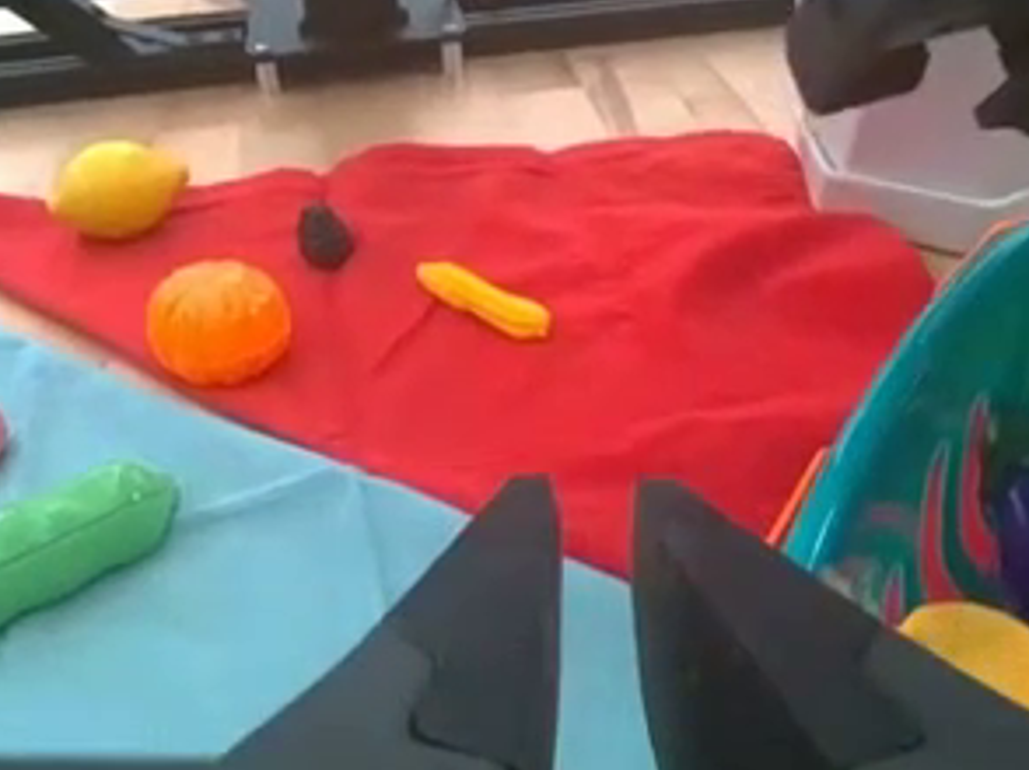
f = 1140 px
Prompt: Compared with the spot now at the image centre, does the lemon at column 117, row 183 slip out of the picture earlier or later when the camera turns right?
[A] earlier
[B] later
Response: A

Prompt: Would panning the wrist camera slightly right bring the lemon nearer the image centre?
[A] yes
[B] no
Response: B

